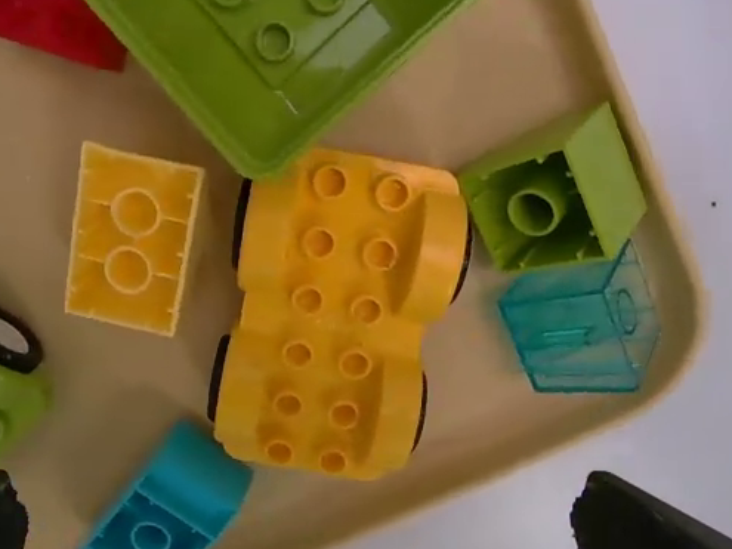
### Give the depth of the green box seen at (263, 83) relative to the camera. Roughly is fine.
About 15 centimetres.

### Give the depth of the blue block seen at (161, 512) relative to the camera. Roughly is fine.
About 19 centimetres.

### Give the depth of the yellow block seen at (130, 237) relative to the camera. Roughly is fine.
About 16 centimetres.

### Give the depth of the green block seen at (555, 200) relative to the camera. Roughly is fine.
About 15 centimetres.

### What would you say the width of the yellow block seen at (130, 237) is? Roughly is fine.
About 3 centimetres.

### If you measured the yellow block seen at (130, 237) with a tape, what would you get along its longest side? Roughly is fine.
It comes to about 5 centimetres.

